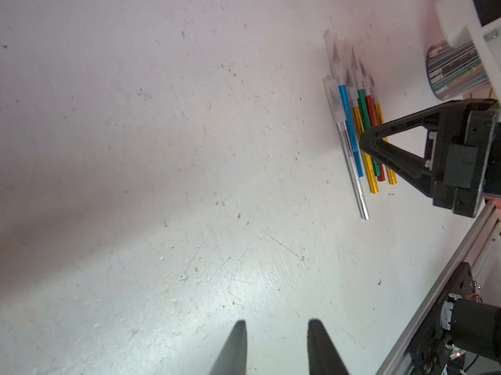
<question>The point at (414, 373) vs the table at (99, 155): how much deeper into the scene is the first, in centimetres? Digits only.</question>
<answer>15.5</answer>
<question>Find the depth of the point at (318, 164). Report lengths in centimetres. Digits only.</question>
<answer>25.5</answer>
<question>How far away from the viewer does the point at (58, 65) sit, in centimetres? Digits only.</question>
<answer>15.6</answer>
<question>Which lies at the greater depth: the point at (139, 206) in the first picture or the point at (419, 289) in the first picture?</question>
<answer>point at (419, 289) in the first picture</answer>
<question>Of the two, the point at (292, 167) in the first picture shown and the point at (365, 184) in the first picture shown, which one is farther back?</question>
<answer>point at (365, 184) in the first picture shown</answer>
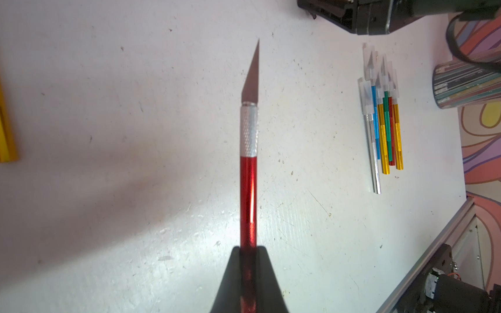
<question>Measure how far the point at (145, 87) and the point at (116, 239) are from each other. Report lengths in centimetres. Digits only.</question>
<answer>9.4</answer>
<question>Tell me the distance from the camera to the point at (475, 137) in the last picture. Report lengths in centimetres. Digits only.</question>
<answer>46.9</answer>
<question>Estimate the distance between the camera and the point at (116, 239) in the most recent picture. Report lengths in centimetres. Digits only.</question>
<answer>12.4</answer>
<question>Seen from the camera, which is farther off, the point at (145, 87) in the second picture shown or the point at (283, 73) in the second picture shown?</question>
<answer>point at (283, 73) in the second picture shown</answer>
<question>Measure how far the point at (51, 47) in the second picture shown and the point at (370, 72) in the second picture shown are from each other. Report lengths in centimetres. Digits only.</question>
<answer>31.3</answer>
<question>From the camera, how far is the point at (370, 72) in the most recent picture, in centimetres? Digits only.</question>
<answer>25.7</answer>
